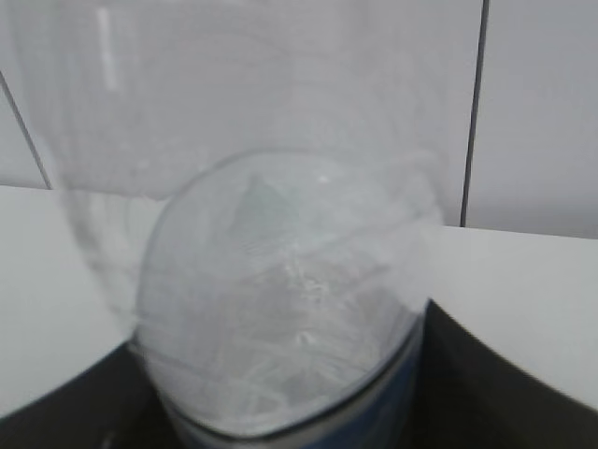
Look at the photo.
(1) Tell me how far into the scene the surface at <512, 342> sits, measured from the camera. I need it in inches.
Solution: Its depth is about 10.3in.
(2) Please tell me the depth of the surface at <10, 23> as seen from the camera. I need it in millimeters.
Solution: Roughly 388mm from the viewpoint.
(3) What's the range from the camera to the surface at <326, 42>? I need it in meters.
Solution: Its depth is about 0.308m.
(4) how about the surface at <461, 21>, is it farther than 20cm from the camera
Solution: Yes.
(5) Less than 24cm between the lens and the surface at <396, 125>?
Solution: No.
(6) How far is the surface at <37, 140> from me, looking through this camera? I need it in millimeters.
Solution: It's 453mm away.
